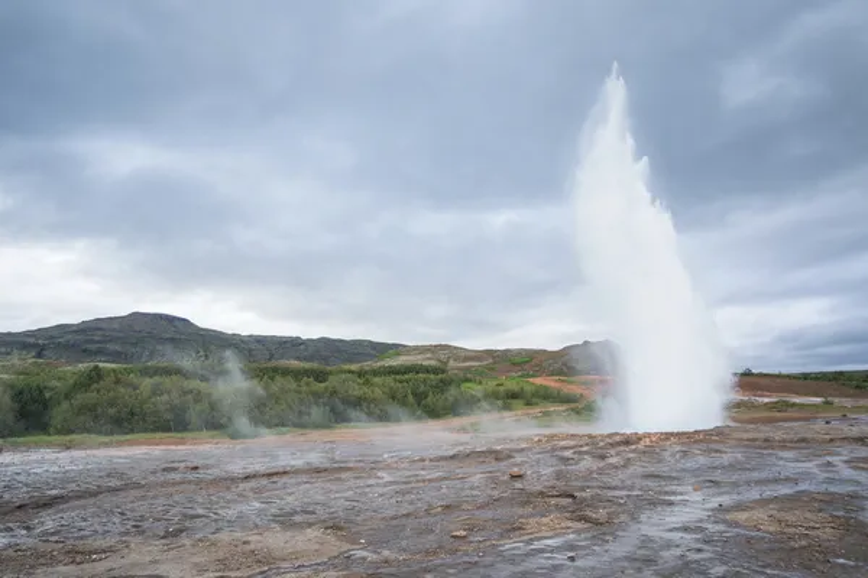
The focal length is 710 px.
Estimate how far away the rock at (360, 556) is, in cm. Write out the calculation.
Edge pixels: (345, 554), (377, 557)
Physical span ≈ 38.1 cm
Span in the image = √((377 − 345)² + (557 − 554)²) = 32 px
Depth = focal length × physical span ÷ span in the image = 710 × 38.1 ÷ 32 = 845.3 cm
